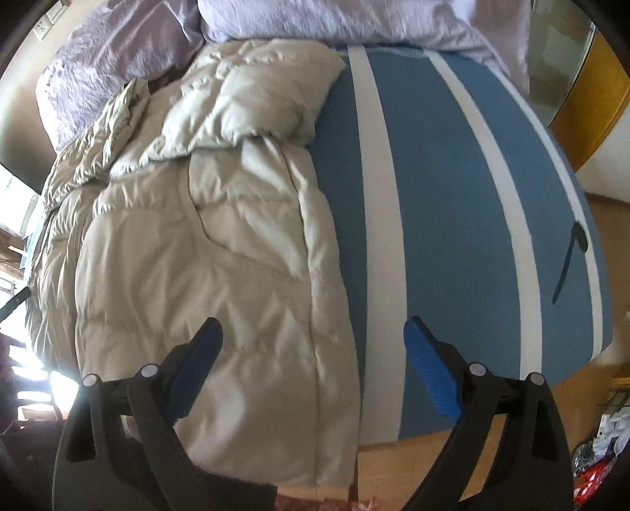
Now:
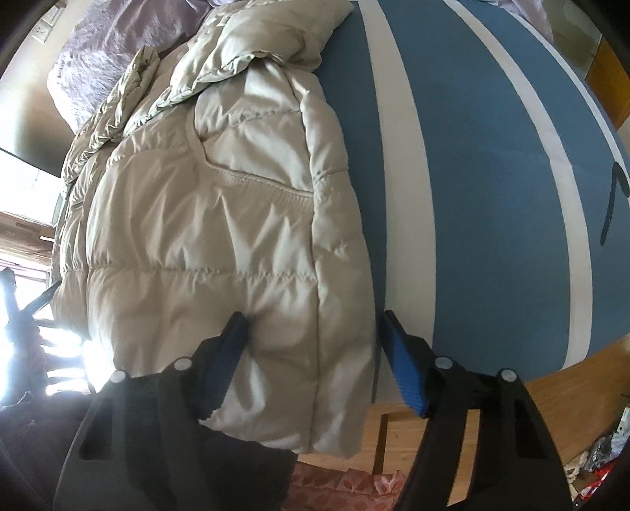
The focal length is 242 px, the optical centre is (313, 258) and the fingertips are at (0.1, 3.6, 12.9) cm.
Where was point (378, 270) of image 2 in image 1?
[360, 353]
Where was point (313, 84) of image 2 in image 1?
[309, 169]
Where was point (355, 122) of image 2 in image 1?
[343, 205]
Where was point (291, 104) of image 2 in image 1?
[290, 191]
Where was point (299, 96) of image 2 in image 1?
[297, 184]
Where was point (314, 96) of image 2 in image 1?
[311, 188]
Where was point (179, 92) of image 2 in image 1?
[174, 149]
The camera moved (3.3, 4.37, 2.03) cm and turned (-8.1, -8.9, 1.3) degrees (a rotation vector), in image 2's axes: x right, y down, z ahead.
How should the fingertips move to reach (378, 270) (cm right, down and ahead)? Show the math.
In image 1: (360, 353)
Lens distortion: too large to triangulate
Depth ≈ 13.5 cm
Right of the camera = (x - centre x) × depth / focal length = (378 - 313) × 13.5 / 242 = 3.6 cm
Down from the camera = (y - centre y) × depth / focal length = (270 - 258) × 13.5 / 242 = 0.7 cm
From the fingertips = (right, down, depth) - fingertips = (3.6, 0.7, 13.5) - (0.1, 3.6, 12.9) = (3.5, -2.9, 0.6) cm
Is that point where the fingertips would close? no
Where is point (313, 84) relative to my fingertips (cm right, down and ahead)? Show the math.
In image 1: (309, 169)
Lens distortion: too large to triangulate
Depth ≈ 15.1 cm
Right of the camera ≈ 0.0 cm
Down from the camera ≈ -13.5 cm
From the fingertips = (right, down, depth) - fingertips = (0.0, -13.5, 15.1) - (0.1, 3.6, 12.9) = (-0.1, -17.1, 2.2) cm
Is that point where the fingertips would close? no
